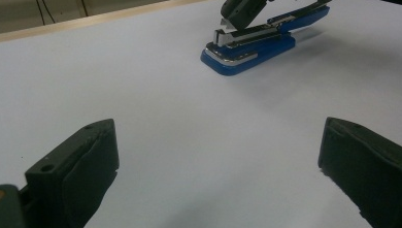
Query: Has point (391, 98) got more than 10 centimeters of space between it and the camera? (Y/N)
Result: Y
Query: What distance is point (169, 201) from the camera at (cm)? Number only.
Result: 15
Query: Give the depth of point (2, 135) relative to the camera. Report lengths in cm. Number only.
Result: 19
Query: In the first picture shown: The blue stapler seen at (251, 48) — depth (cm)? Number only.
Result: 27
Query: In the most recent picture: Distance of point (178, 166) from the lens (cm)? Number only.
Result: 17
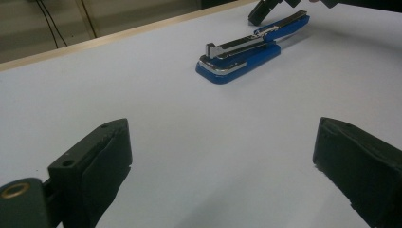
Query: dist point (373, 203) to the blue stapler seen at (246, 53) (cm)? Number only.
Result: 25
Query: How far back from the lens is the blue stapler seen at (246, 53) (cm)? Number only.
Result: 29
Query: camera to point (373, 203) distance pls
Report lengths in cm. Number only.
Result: 6
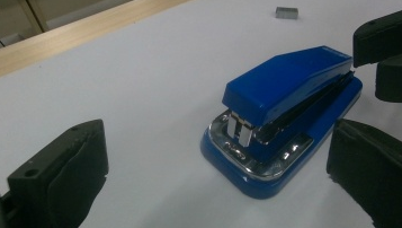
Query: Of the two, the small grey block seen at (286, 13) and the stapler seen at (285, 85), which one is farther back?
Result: small grey block
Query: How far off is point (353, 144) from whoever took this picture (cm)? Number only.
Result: 8
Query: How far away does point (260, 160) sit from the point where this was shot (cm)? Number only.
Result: 14
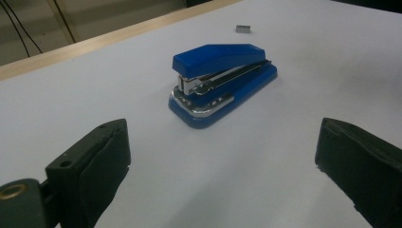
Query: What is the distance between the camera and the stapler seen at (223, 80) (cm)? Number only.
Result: 21
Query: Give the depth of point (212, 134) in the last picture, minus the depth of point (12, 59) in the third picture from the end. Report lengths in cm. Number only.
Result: -88
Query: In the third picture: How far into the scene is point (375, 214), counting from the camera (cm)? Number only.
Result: 7
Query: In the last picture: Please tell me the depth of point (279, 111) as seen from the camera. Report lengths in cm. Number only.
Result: 21
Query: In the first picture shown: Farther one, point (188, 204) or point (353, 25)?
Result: point (353, 25)
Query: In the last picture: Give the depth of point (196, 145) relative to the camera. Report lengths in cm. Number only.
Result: 18
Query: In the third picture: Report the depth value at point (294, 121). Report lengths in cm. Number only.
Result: 15
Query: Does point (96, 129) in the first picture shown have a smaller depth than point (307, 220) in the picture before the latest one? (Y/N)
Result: Y
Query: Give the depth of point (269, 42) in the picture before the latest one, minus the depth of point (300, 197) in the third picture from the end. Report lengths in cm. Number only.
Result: 10
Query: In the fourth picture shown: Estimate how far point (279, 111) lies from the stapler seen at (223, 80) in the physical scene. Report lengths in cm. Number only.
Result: 7
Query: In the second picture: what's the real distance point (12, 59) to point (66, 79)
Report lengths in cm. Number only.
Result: 116
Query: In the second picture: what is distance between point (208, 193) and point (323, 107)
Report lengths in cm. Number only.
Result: 16
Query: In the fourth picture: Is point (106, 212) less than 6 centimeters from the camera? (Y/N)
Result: N
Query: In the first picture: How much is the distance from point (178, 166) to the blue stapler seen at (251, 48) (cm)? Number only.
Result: 18
